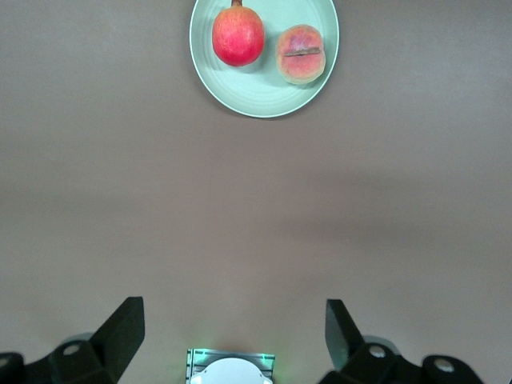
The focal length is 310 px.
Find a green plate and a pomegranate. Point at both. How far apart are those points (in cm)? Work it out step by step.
Green plate: at (264, 99), depth ≈ 50.7 cm
Pomegranate: at (238, 36), depth ≈ 42.3 cm
Gap in the image plane ≈ 7.3 cm
Depth gap = 50.7 - 42.3 = 8.4 cm
Straight-line distance = √(gap in the image plane² + depth gap²) = √(7.3² + 8.4²) = 11.1 cm
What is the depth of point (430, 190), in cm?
57.0
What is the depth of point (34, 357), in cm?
67.5
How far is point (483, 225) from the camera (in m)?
0.594
